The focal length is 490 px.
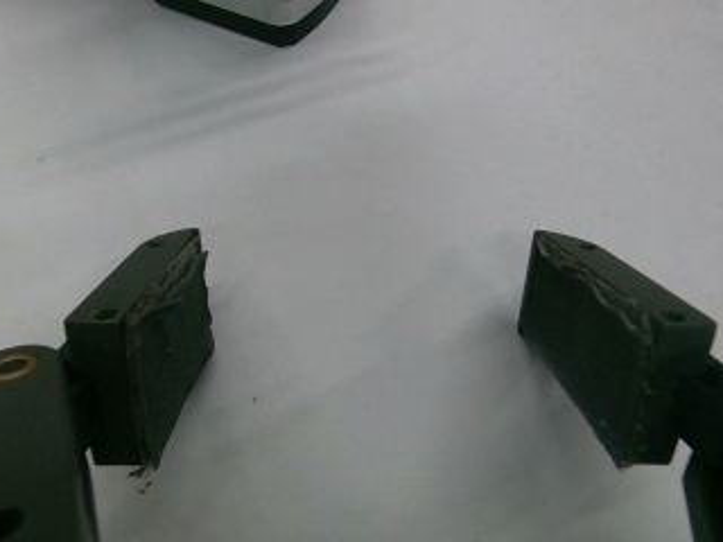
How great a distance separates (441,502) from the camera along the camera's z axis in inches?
3.64

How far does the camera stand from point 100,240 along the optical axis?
4.45 inches

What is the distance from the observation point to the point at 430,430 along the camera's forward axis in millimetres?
98

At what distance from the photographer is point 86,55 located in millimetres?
140

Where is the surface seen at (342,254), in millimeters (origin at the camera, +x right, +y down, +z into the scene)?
(-5, -4, 115)

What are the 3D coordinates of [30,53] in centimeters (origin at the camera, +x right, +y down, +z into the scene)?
(-9.8, -6.5, 13.9)

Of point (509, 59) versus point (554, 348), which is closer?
point (554, 348)

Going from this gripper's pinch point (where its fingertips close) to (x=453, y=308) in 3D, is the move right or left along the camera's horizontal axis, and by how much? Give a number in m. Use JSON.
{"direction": "right", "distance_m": 0.022}

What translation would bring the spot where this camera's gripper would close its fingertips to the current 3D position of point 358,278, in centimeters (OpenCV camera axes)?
(0.0, 0.6, 0.5)

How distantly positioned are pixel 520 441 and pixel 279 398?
0.05 metres

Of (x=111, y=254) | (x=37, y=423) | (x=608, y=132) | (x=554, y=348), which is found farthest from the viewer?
(x=608, y=132)

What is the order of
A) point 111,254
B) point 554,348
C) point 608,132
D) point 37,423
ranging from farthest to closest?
point 608,132, point 111,254, point 554,348, point 37,423

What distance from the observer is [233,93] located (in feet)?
0.45

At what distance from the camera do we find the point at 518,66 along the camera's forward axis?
14.7 centimetres

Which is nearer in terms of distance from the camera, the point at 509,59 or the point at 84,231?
the point at 84,231

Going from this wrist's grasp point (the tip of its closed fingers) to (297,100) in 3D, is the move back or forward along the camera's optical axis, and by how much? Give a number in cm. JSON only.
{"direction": "forward", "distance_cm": 2.8}

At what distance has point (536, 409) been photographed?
10.2 centimetres

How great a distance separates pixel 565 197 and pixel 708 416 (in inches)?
2.82

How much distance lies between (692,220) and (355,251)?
8.4 centimetres

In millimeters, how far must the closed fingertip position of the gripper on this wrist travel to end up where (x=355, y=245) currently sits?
9

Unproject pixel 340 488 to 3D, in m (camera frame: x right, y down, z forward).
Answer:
(-0.004, 0.041, 0.092)

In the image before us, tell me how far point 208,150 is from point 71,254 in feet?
0.14

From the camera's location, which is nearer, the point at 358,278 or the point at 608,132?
the point at 358,278

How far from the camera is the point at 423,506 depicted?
3.62 inches

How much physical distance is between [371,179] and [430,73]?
42mm

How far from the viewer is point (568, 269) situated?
0.08m
